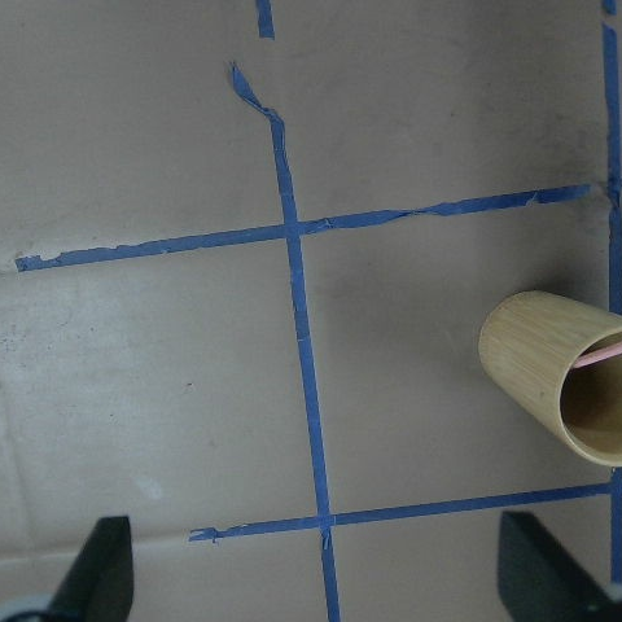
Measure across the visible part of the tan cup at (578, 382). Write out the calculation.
True size ~ 7.8 cm
Endpoints: (554, 433), (612, 313)
Size in pixels = sqrt((612 - 554)**2 + (433 - 313)**2) = 133 px
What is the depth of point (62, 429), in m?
0.478
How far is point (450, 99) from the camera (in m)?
0.427
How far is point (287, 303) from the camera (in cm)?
45.7
